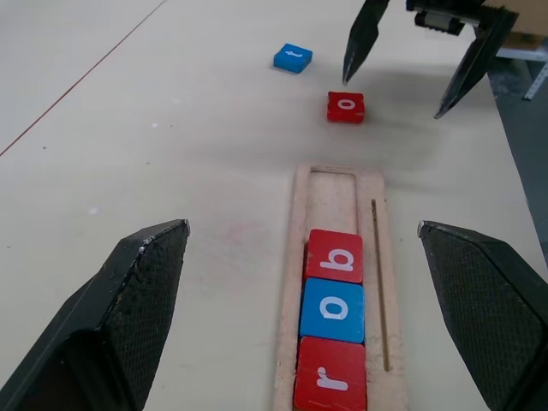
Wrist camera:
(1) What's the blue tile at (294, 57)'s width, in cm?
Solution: 3cm
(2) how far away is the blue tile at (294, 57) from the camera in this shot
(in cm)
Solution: 32cm
